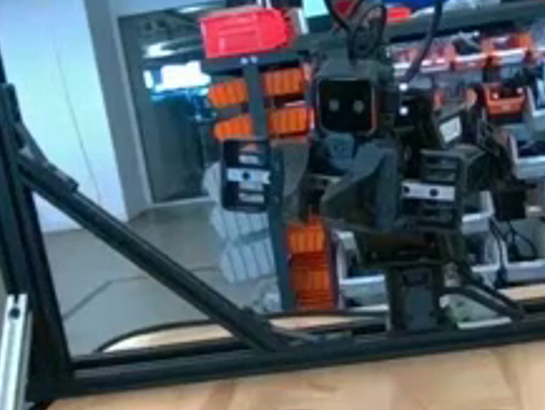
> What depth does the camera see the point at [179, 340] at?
85.3 centimeters
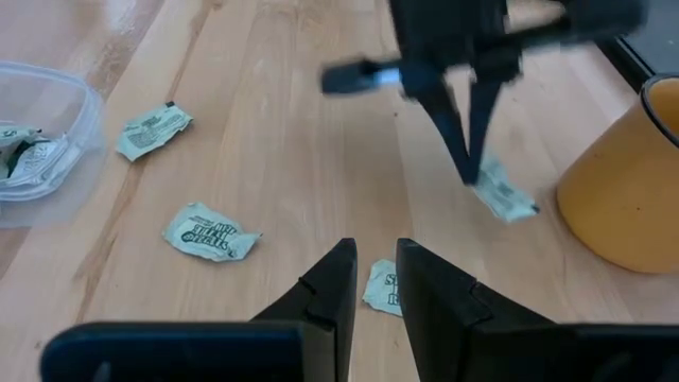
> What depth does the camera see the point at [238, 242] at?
20.5 centimeters
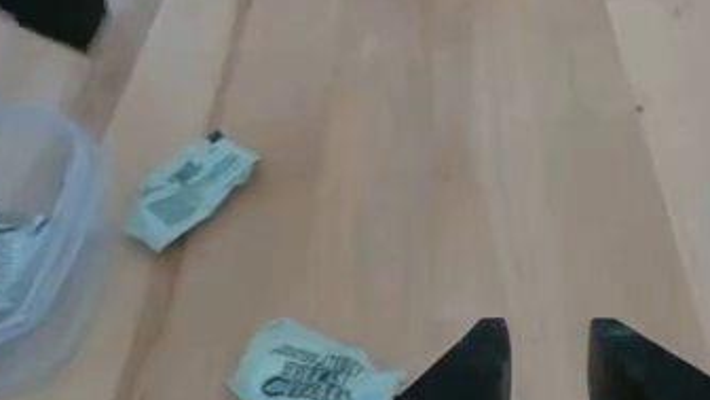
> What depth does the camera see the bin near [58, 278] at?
26.2 centimeters
